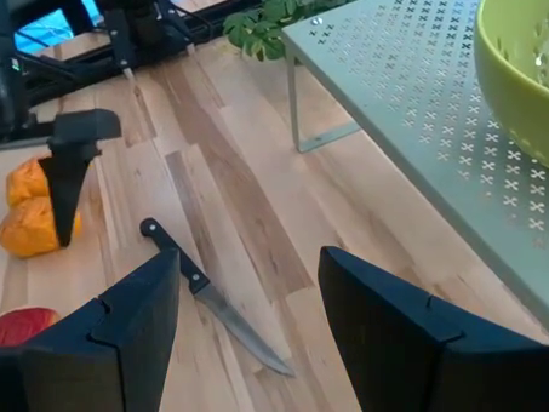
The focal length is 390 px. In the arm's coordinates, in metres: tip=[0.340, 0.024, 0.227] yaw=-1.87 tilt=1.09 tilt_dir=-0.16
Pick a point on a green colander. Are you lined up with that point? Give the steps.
Green colander: pixel (538, 11)
Spot straight below the gripper: below the picture
Error right in the picture ≈ 0.154 m
Error up in the picture ≈ 0.151 m
Picture right, in the arm's axes = (cos(yaw), sin(yaw)) = (cos(-1.87), sin(-1.87)) = (-0.295, -0.956)
Picture up, in the arm's axes = (-sin(yaw), cos(yaw)) = (0.956, -0.295)
Move = error right * picture right + error up * picture up = 0.154 * (-0.295, -0.956) + 0.151 * (0.956, -0.295) = (0.099, -0.192) m
Target = tip + move = (0.340, 0.024) + (0.099, -0.192) = (0.439, -0.168) m
Distance to move = sqrt(0.099^2 + (-0.192)^2) = 0.216 m
Lined up (within 0.02 m)? 0.216 >= 0.02, so no
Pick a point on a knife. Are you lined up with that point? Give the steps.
Knife: pixel (204, 290)
Spot straight below the gripper: below the picture
Error right in the picture ≈ -0.084 m
Error up in the picture ≈ 0.114 m
Picture right, in the arm's axes = (cos(yaw), sin(yaw)) = (cos(-1.87), sin(-1.87)) = (-0.295, -0.956)
Picture up, in the arm's axes = (-sin(yaw), cos(yaw)) = (0.956, -0.295)
Move = error right * picture right + error up * picture up = -0.084 * (-0.295, -0.956) + 0.114 * (0.956, -0.295) = (0.134, 0.047) m
Target = tip + move = (0.340, 0.024) + (0.134, 0.047) = (0.474, 0.071) m
Distance to move = sqrt(0.134^2 + 0.047^2) = 0.142 m
Lined up (within 0.02 m)? 0.142 >= 0.02, so no
